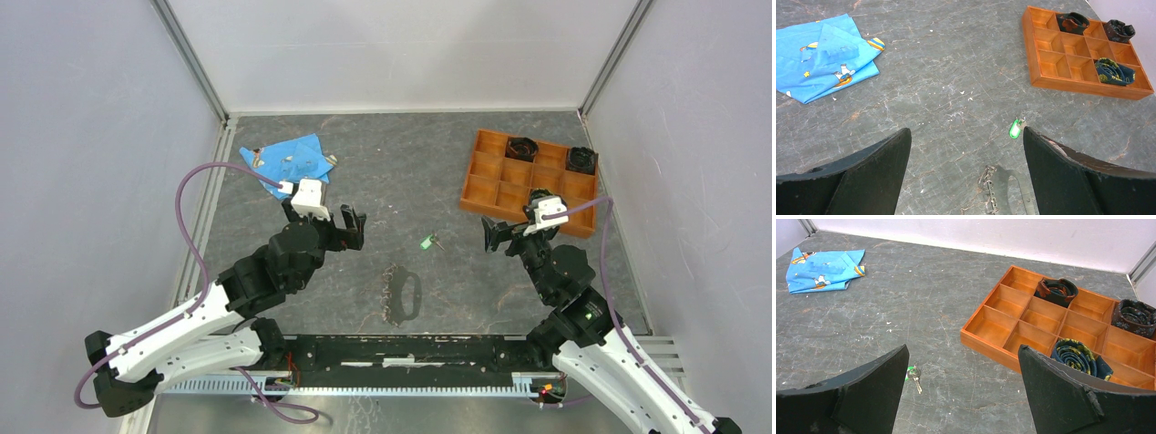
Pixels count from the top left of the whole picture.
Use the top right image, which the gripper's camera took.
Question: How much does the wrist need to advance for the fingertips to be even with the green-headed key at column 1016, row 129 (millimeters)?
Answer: Approximately 163 mm.

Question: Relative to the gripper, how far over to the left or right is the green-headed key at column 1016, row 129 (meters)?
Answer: Maybe 0.110 m right.

